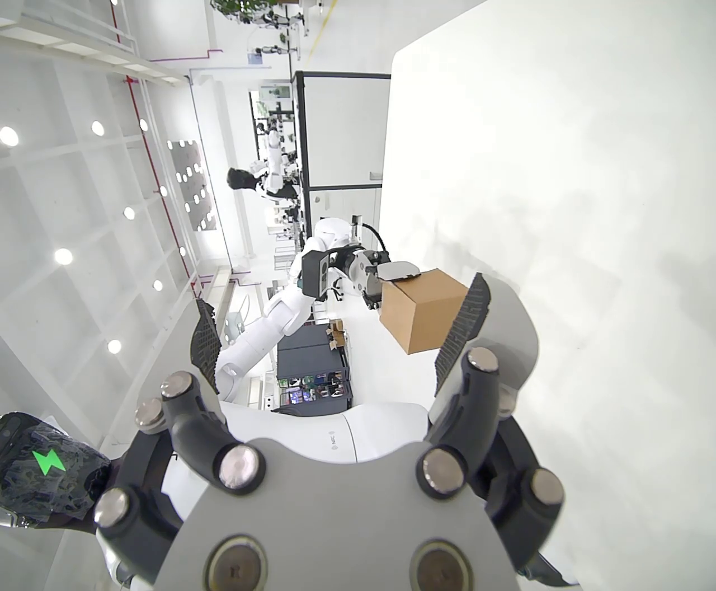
> The point at x=263, y=78: less than 2.3 m from camera? (Y/N)
N
> depth from camera for the point at x=486, y=267
(in metres) Leave out the unit.
0.40
> how far away is the point at x=234, y=35 from the camera in this shot
(in metres) Leave out the unit.
5.17
> Estimate the distance that separates the point at x=402, y=542 and the point at x=623, y=263. (in metres) Leave out the unit.
0.30
> Find the distance between the point at x=122, y=357 and the camera. (in metres) Leave out the unit.
4.57
> How distant is the point at x=122, y=357 from the point at x=486, y=267? (in metres) Leave out the unit.
6.05
